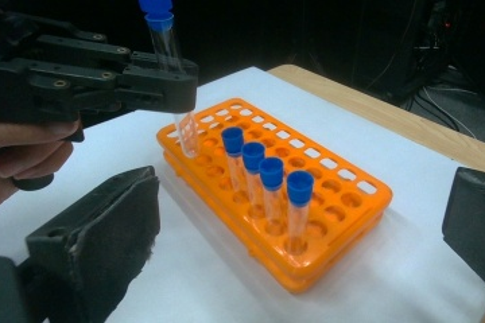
Input: Which side border of the image, right or left, has more space between it and the orange rack located at (350, 199)?
Output: left
Input: If the goal is to get the orange rack located at (350, 199) farther from the photo's vertical midline, should I tap its right or left side?
Output: left
